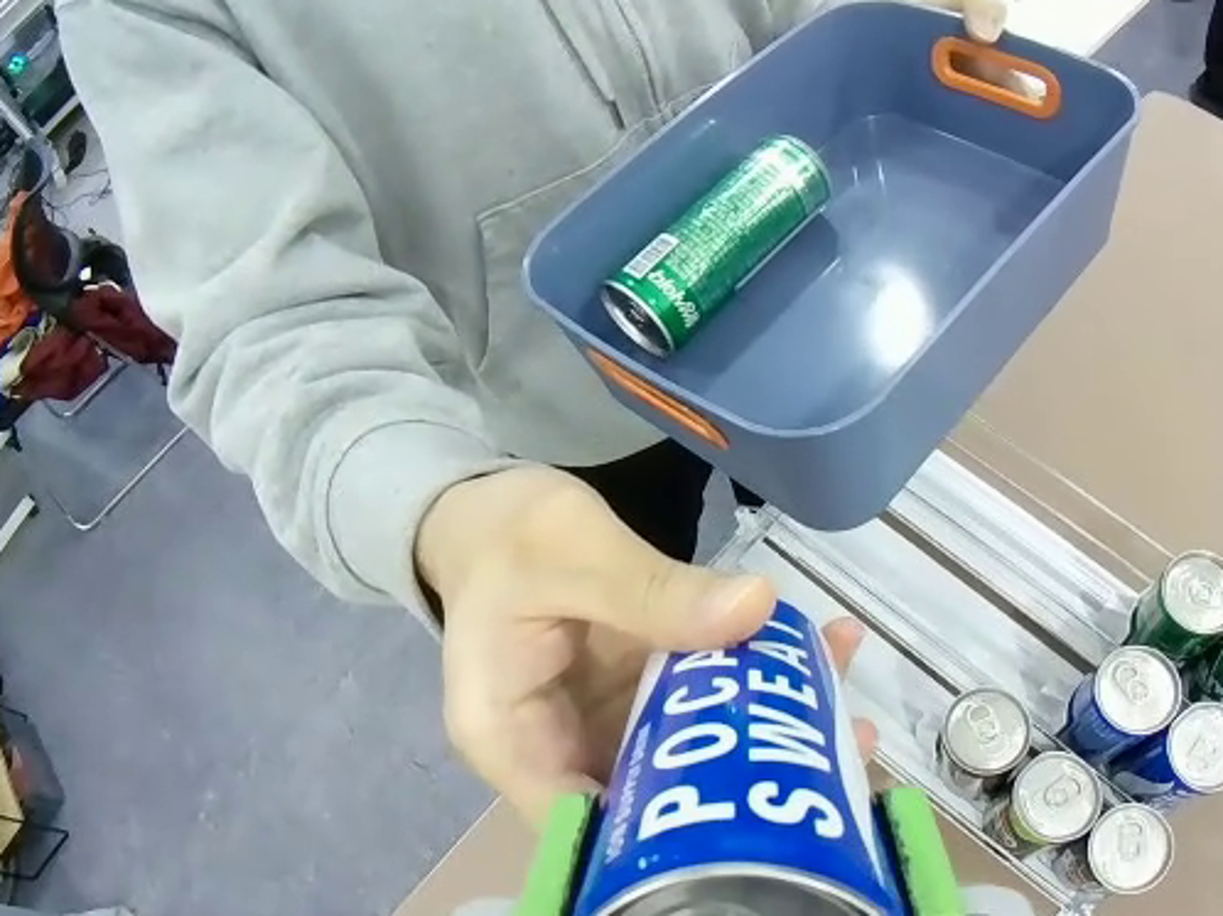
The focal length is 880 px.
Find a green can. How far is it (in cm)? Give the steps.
Position in the image: (718, 241)
Endpoints: (687, 208), (750, 277)
Apparent size = √((750 - 687)² + (277 - 208)²) = 93 px
Actual size ≈ 4.9 cm
Distance = focal length · actual size / apparent size = 880 · 4.9 / 93 = 46.4 cm
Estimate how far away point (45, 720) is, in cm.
174.3
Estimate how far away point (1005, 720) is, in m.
0.484
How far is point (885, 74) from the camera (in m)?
0.480
